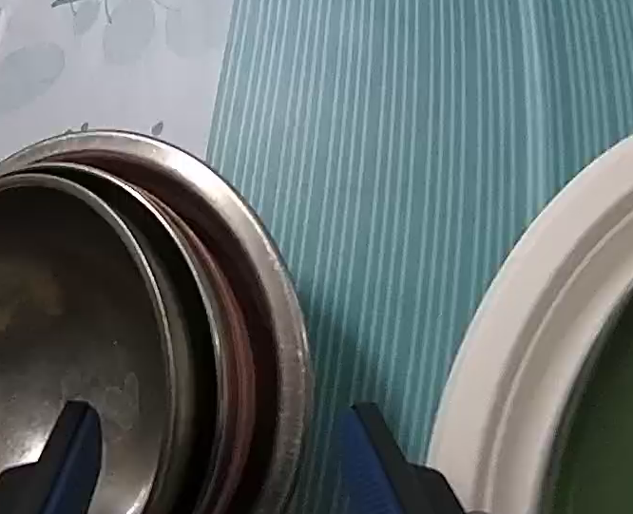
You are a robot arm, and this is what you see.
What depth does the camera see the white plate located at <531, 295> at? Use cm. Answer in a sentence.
From the viewpoint of this photo, the white plate located at <531, 295> is 15 cm away.
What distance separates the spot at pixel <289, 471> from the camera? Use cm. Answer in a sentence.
In camera coordinates, the spot at pixel <289, 471> has a depth of 12 cm.
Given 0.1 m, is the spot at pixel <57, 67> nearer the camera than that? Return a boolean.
false
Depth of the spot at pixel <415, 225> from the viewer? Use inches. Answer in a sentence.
The estimated depth of the spot at pixel <415, 225> from the camera is 7 in.
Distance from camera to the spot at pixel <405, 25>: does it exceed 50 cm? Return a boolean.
false
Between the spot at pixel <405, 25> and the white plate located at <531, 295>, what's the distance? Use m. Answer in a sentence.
As the crow flies, the spot at pixel <405, 25> to the white plate located at <531, 295> is 0.11 m.
